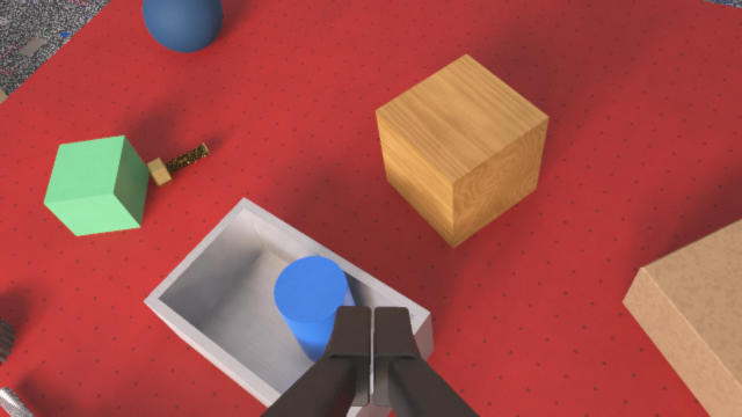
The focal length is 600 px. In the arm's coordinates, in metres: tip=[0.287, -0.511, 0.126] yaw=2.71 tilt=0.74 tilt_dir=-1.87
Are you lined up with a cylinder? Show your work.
Cylinder: at (312, 300)
Going straight down, the gripper lands: below the picture
Error right in the picture ≈ -0.039 m
Error up in the picture ≈ 0.050 m
Picture right, in the arm's axes = (cos(yaw), sin(yaw)) = (cos(2.71), sin(2.71)) = (-0.908, 0.418)
Picture up, in the arm's axes = (-sin(yaw), cos(yaw)) = (-0.418, -0.908)
Move = error right · picture right + error up · picture up = -0.039 · (-0.908, 0.418) + 0.050 · (-0.418, -0.908) = (0.015, -0.062) m
New position = tip + move = (0.287, -0.511) + (0.015, -0.062) = (0.302, -0.573) m
Distance to move = √(0.015² + (-0.062)²) = 0.064 m
Lined up (within 0.02 m)? 0.064 ≥ 0.02, so no
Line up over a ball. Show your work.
Ball: at (183, 22)
Going straight down, the gripper lands: below the picture
Error right in the picture ≈ -0.147 m
Error up in the picture ≈ 0.275 m
Picture right, in the arm's axes = (cos(yaw), sin(yaw)) = (cos(2.71), sin(2.71)) = (-0.908, 0.418)
Picture up, in the arm's axes = (-sin(yaw), cos(yaw)) = (-0.418, -0.908)
Move = error right · picture right + error up · picture up = -0.147 · (-0.908, 0.418) + 0.275 · (-0.418, -0.908) = (0.019, -0.311) m
New position = tip + move = (0.287, -0.511) + (0.019, -0.311) = (0.306, -0.822) m
Distance to move = √(0.019² + (-0.311)²) = 0.312 m
Lined up to begin with (within 0.02 m)? 0.312 ≥ 0.02, so no
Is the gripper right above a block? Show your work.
Block: at (462, 147)
Going straight down, the gripper lands: below the picture
Error right in the picture ≈ 0.033 m
Error up in the picture ≈ 0.127 m
Picture right, in the arm's axes = (cos(yaw), sin(yaw)) = (cos(2.71), sin(2.71)) = (-0.908, 0.418)
Picture up, in the arm's axes = (-sin(yaw), cos(yaw)) = (-0.418, -0.908)
Move = error right · picture right + error up · picture up = 0.033 · (-0.908, 0.418) + 0.127 · (-0.418, -0.908) = (-0.083, -0.102) m
New position = tip + move = (0.287, -0.511) + (-0.083, -0.102) = (0.204, -0.613) m
Distance to move = √((-0.083)² + (-0.102)²) = 0.132 m
Lined up (within 0.02 m)? 0.132 ≥ 0.02, so no
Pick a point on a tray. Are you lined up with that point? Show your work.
Tray: at (247, 309)
Going straight down, the gripper lands: below the picture
Error right in the picture ≈ -0.087 m
Error up in the picture ≈ 0.072 m
Picture right, in the arm's axes = (cos(yaw), sin(yaw)) = (cos(2.71), sin(2.71)) = (-0.908, 0.418)
Picture up, in the arm's axes = (-sin(yaw), cos(yaw)) = (-0.418, -0.908)
Move = error right · picture right + error up · picture up = -0.087 · (-0.908, 0.418) + 0.072 · (-0.418, -0.908) = (0.049, -0.102) m
New position = tip + move = (0.287, -0.511) + (0.049, -0.102) = (0.336, -0.613) m
Distance to move = √(0.049² + (-0.102)²) = 0.113 m
Lined up (within 0.02 m)? 0.113 ≥ 0.02, so no
